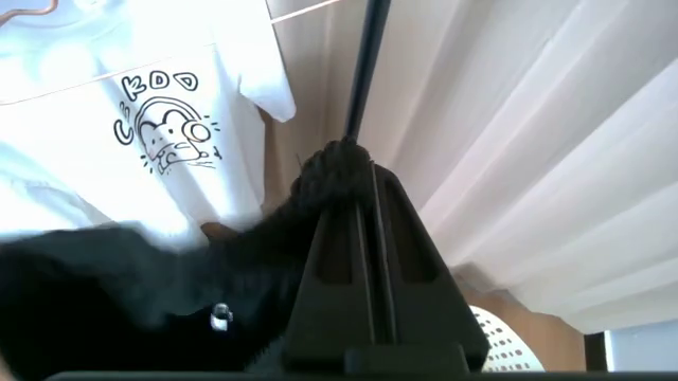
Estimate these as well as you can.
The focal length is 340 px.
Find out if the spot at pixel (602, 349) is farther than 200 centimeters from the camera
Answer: no
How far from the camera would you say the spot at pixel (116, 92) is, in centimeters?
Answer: roughly 45.5 centimeters
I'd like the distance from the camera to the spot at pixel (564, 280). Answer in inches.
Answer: roughly 40.1 inches
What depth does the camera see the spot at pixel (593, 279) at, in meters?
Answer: roughly 0.958 meters
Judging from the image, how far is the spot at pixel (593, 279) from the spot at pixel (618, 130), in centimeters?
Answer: roughly 62.1 centimeters
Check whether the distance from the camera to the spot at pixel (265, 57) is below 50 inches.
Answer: yes
